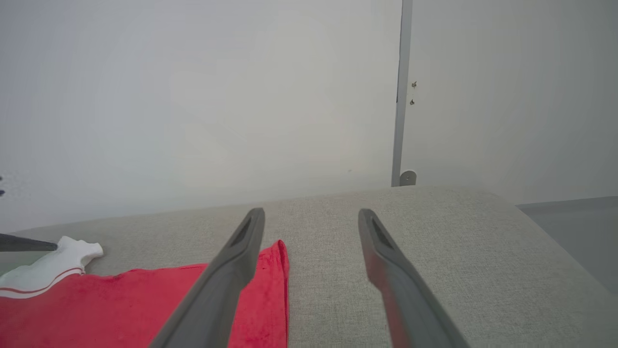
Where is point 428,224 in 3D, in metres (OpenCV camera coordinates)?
(0.160, 0.067, 0.309)

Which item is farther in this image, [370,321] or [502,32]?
[502,32]

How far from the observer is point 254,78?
474 millimetres

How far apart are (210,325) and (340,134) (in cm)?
49.9

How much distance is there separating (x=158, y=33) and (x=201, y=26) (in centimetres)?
8.3

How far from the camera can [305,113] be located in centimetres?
50.9

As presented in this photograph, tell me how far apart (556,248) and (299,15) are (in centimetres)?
50.0

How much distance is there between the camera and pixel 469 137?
0.541 metres

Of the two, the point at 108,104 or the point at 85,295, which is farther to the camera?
the point at 108,104

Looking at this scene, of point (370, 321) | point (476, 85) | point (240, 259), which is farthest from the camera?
point (476, 85)

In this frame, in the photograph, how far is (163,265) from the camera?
310mm

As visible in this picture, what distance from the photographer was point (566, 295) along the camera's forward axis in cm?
20.8

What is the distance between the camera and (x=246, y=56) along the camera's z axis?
0.452 m

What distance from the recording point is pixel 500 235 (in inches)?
10.95

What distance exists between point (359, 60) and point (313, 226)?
0.331 metres

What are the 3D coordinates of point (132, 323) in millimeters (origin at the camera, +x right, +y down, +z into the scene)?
(-186, 159, 244)

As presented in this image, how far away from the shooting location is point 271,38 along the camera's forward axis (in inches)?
17.19

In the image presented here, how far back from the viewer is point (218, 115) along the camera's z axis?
0.508 m

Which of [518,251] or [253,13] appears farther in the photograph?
[253,13]

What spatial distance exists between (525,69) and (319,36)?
1.402 ft

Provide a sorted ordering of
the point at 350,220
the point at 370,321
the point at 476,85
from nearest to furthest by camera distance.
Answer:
the point at 370,321 < the point at 350,220 < the point at 476,85

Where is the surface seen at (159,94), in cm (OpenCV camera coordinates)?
(-30.7, -16.6, 48.6)

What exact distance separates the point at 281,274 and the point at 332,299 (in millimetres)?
62
